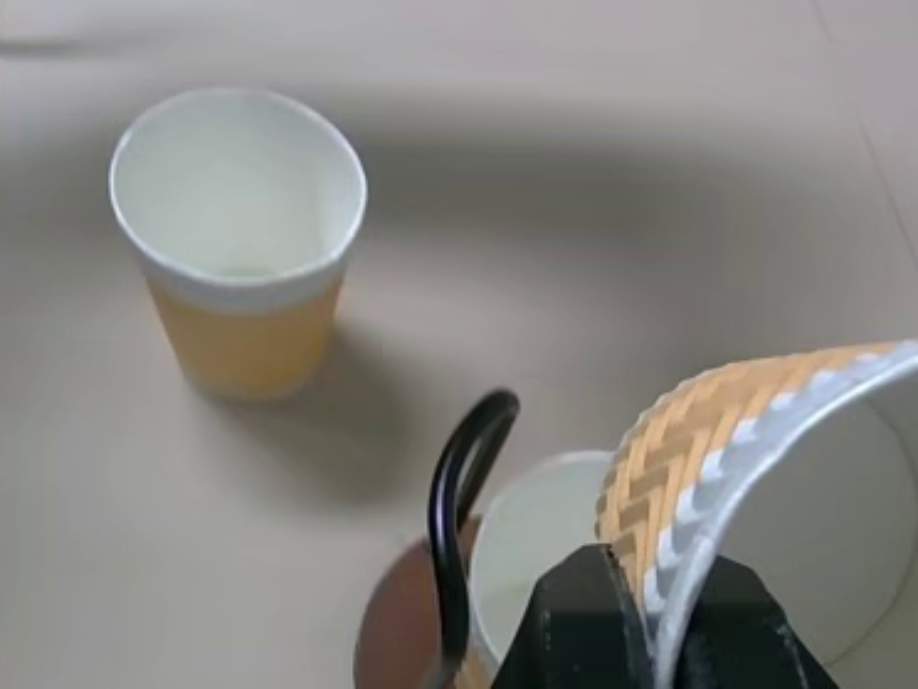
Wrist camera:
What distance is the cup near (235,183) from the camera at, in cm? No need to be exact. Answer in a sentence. The z-distance from the camera to the cup near (235,183) is 32 cm.
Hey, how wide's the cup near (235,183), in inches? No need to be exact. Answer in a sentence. Measured across, the cup near (235,183) comes to 3 in.
